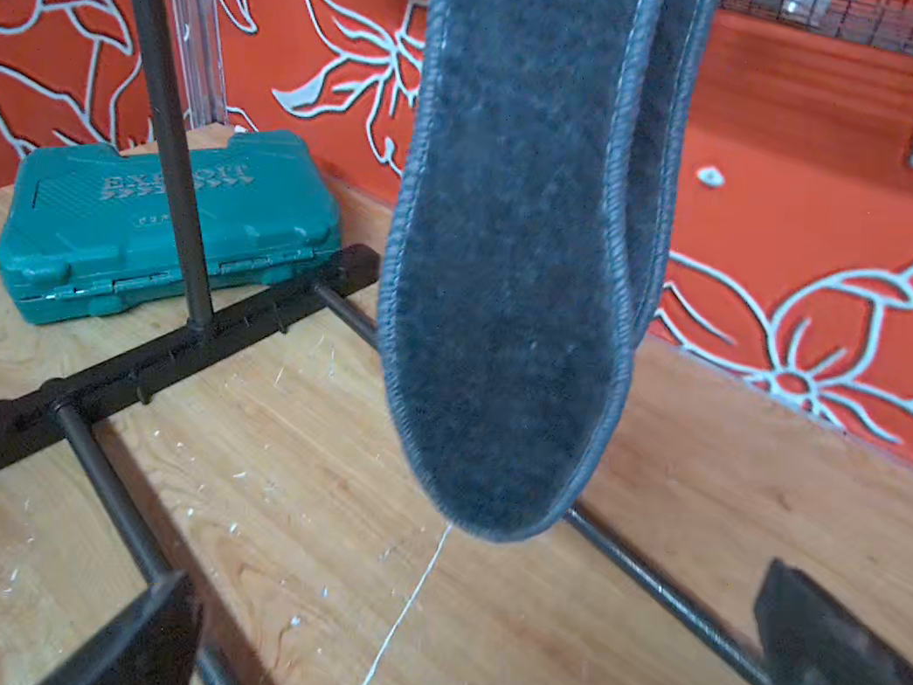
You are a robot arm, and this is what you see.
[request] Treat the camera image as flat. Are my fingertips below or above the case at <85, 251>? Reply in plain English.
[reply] In the camera image, the fingertips are below the case at <85, 251>.
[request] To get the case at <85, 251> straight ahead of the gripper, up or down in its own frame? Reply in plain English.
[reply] In the gripper's own frame, pointing straight at the case at <85, 251> requires the gripper to move down.
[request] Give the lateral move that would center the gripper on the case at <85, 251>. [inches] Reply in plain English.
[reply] The TCP must translate sideways to align with the case at <85, 251>, by 11.3 inches to the left.
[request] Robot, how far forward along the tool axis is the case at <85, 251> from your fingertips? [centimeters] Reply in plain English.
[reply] Counting only the direction the gripper points, the case at <85, 251> is ahead of the jaw tips by 31.8 centimeters.
